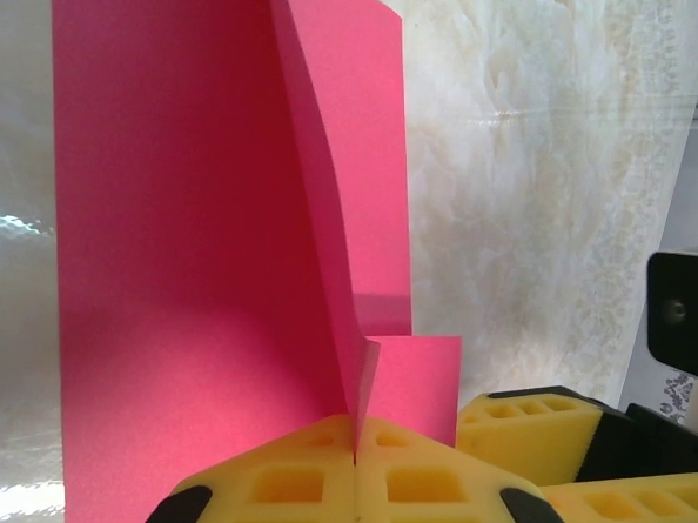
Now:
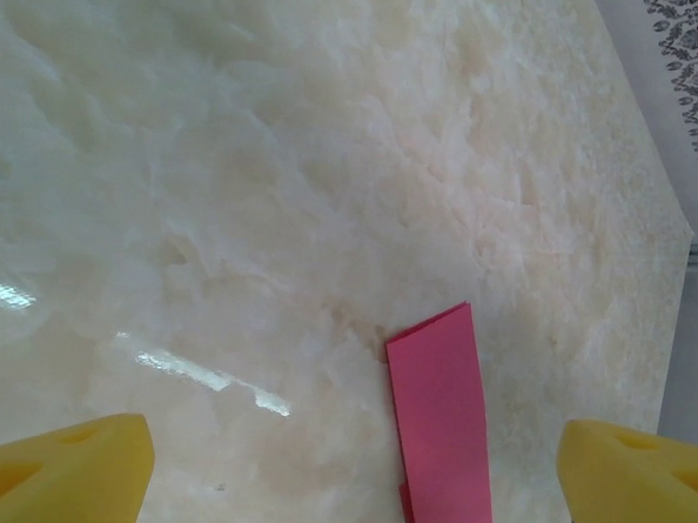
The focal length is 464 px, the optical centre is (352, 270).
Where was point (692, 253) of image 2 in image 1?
out of view
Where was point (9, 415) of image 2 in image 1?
out of view
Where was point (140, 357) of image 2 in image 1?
out of view
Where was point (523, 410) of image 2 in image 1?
[533, 321]
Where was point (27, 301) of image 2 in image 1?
out of view
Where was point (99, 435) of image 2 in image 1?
on the gripper
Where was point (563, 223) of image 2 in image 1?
[597, 46]
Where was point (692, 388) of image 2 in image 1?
hidden
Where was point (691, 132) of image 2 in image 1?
out of view
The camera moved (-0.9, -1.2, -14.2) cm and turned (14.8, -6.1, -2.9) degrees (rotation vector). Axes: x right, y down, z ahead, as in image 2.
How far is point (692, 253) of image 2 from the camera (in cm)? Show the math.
In image 1: out of view, so can't triangulate
Estimated depth ≈ 78.4 cm
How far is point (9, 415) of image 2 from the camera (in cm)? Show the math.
In image 1: out of view, so can't triangulate
Estimated depth ≈ 16.0 cm
